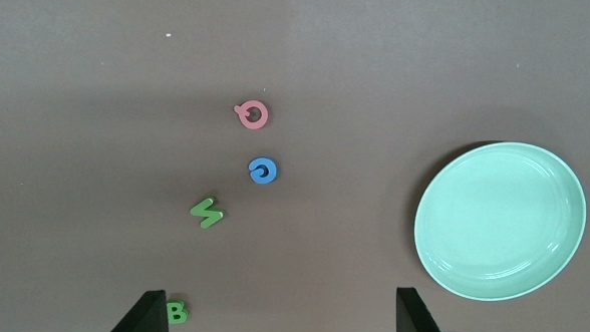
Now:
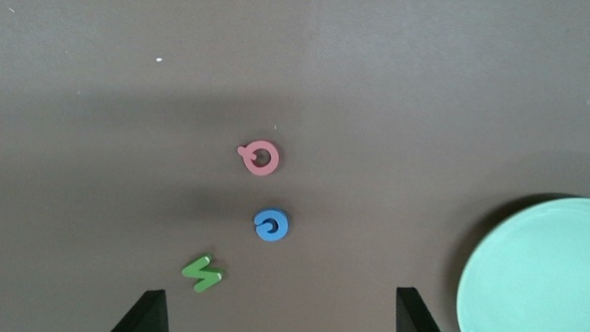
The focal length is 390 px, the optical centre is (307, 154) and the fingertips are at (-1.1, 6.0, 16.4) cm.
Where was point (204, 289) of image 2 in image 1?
[208, 225]
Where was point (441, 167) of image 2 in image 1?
[401, 120]
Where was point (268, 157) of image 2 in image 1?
[259, 114]
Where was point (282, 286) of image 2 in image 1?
[273, 222]
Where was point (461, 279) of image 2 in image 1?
[417, 214]
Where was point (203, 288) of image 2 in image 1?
[208, 224]
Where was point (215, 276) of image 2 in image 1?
[217, 214]
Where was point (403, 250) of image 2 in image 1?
[372, 190]
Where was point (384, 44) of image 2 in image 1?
[352, 20]
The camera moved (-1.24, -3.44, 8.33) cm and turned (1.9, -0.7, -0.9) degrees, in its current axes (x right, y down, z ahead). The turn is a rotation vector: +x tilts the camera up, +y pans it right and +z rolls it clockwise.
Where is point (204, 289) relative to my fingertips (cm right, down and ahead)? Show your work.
Same point in image 1: (208, 225)
Lens distortion: small
Corrected for the turn = (208, 225) rotated by (-1.9, 0.7, 0.9) degrees = (211, 237)
Shift in y = 237 − 289 = -52 px
Pixels from centre = 237 − 154 = 83 px
Depth = (focal length × move down − pixels from centre × move ahead) ÷ shift = (390 × (-3.44) − 83 × 8.33) ÷ (-52) = (-1341.6 − 691.39) ÷ (-52) = -2032.99 ÷ (-52) = 39.1 cm
Right of the camera = (x − centre x) × depth ÷ focal length = (204 − 307) × 39.1 ÷ 390 = -10.3 cm
Down from the camera = (y − centre y) × depth ÷ focal length = (289 − 154) × 39.1 ÷ 390 = 13.5 cm
From the fingertips = (right, down, depth) − fingertips = (-10.3, 13.5, 39.1) − (-1.1, 6.0, 16.4) = (-9.2, 7.5, 22.7) cm
Is that point where the fingertips would close? no
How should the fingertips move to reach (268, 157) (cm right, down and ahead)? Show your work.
Same point in image 1: (259, 114)
Lens distortion: small
Corrected for the turn = (259, 114) rotated by (-1.9, 0.7, 0.9) degrees = (264, 126)
Shift in y = 126 − 157 = -31 px
Pixels from centre = 126 − 154 = -28 px
Depth = (focal length × move down − pixels from centre × move ahead) ÷ shift = (390 × (-3.44) − (-28) × 8.33) ÷ (-31) = (-1341.6 − (-233.24)) ÷ (-31) = -1108.36 ÷ (-31) = 35.8 cm
Right of the camera = (x − centre x) × depth ÷ focal length = (268 − 307) × 35.8 ÷ 390 = -3.6 cm
Down from the camera = (y − centre y) × depth ÷ focal length = (157 − 154) × 35.8 ÷ 390 = 0.3 cm
From the fingertips = (right, down, depth) − fingertips = (-3.6, 0.3, 35.8) − (-1.1, 6.0, 16.4) = (-2.5, -5.7, 19.4) cm
Is that point where the fingertips would close? no
